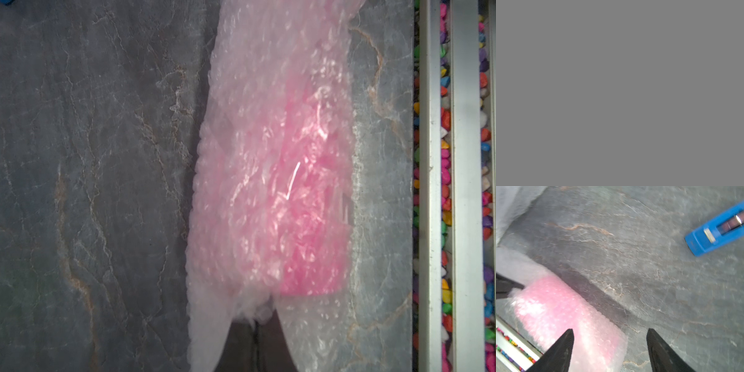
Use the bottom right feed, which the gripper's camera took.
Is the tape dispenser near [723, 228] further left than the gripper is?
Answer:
No
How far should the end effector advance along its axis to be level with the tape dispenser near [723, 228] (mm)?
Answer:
157
